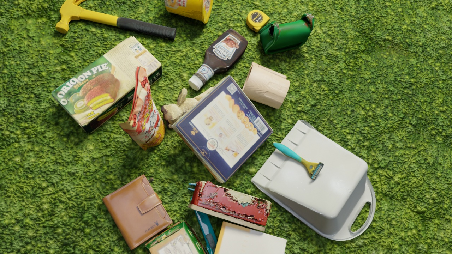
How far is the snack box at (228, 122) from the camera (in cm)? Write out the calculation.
Opposite edges: (196, 156), (253, 104)
Physical span ~ 18.2 cm
Span in pixels = sqrt((253 - 196)**2 + (156 - 104)**2) = 77 px
Focal length ~ 320 px
Distance from the camera = focal length * physical span / span in pixels = 320 * 18.2 / 77 = 75.6 cm
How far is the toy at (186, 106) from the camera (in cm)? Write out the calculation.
Opposite edges: (169, 128), (213, 86)
Physical span ~ 14.9 cm
Span in pixels = sqrt((213 - 169)**2 + (128 - 86)**2) = 61 px
Distance from the camera = focal length * physical span / span in pixels = 320 * 14.9 / 61 = 78.2 cm
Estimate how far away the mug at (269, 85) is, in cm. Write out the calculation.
Opposite edges: (246, 78), (286, 95)
Physical span ~ 11.3 cm
Span in pixels = sqrt((286 - 246)**2 + (95 - 78)**2) = 43 px
Distance from the camera = focal length * physical span / span in pixels = 320 * 11.3 / 43 = 84.1 cm
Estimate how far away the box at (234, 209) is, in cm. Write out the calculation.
Opposite edges: (193, 193), (267, 217)
Physical span ~ 17.2 cm
Span in pixels = sqrt((267 - 193)**2 + (217 - 193)**2) = 78 px
Distance from the camera = focal length * physical span / span in pixels = 320 * 17.2 / 78 = 70.6 cm
